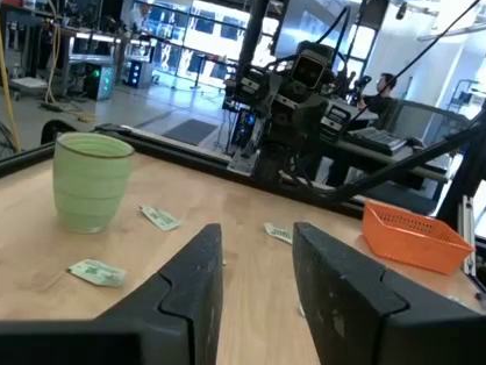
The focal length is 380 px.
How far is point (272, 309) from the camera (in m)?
0.399
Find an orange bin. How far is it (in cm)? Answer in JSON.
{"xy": [409, 238], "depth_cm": 57.9}
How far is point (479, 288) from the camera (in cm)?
57.6
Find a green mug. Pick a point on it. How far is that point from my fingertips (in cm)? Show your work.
Where the fingertips would meet: at (255, 234), depth ≈ 11.0 cm
Green mug: at (92, 166), depth ≈ 40.6 cm
Ahead = object depth − fingertip depth = 40.6 − 11.0 = 29.6 cm
Right of the fingertips ≈ -14.8 cm
Down from the fingertips ≈ -2.1 cm
Total distance = √(ahead² + right² + down²) = √(29.6² + (-14.8)² + (-2.1)²) = 33.2 cm
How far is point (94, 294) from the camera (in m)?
0.352
